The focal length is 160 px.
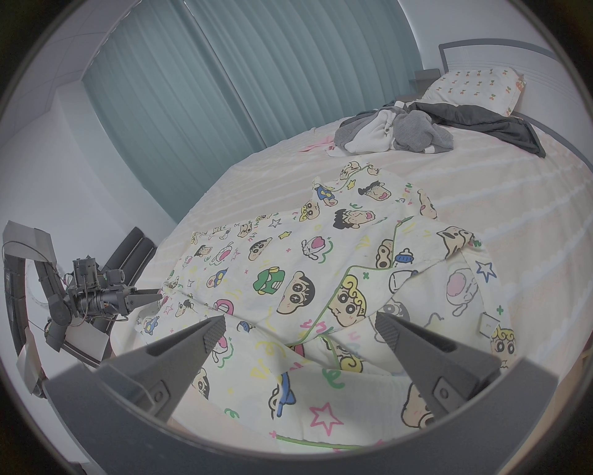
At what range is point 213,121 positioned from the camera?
3.855ft

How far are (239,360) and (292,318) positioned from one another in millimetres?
73

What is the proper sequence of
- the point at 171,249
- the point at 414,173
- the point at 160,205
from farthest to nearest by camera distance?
the point at 160,205 > the point at 171,249 > the point at 414,173

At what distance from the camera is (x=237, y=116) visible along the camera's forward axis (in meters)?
1.162

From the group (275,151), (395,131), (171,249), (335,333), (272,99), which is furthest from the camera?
(272,99)

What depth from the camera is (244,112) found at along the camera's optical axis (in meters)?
1.138

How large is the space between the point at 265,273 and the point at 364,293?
5.62 inches

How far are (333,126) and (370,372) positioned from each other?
1125 mm

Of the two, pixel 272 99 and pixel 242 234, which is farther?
pixel 272 99

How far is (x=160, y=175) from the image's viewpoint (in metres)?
1.474

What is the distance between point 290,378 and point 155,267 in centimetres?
63.9

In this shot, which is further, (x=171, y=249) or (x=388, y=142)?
(x=171, y=249)

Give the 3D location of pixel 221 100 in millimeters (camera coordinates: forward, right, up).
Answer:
(1053, -653, 1200)

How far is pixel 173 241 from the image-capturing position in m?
0.564

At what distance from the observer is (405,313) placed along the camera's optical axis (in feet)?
0.384

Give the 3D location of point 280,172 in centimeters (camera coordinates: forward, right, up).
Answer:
(53.3, -5.4, 22.7)

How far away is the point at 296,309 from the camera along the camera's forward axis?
0.159 metres

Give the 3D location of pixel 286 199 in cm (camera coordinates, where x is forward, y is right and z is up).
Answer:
(37.5, -2.4, 9.1)

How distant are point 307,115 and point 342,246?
1432 mm

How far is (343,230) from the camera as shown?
213 millimetres

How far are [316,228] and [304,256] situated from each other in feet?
0.188

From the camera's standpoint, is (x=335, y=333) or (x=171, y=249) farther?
(x=171, y=249)

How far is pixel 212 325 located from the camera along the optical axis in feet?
0.250
